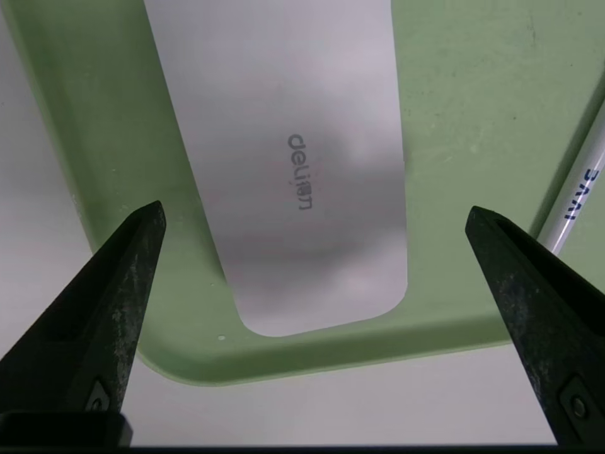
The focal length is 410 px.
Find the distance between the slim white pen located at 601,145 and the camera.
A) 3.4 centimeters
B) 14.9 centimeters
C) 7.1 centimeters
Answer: B)
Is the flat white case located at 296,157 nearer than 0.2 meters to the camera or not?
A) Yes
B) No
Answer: A)
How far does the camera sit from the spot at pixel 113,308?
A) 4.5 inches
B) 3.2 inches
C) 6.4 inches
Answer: B)
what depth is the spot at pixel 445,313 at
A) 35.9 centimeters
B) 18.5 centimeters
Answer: B)
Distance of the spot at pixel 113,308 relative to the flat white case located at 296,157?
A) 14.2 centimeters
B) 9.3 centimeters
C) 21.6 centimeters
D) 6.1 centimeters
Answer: D)
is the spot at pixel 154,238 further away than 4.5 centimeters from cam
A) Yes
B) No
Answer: A)
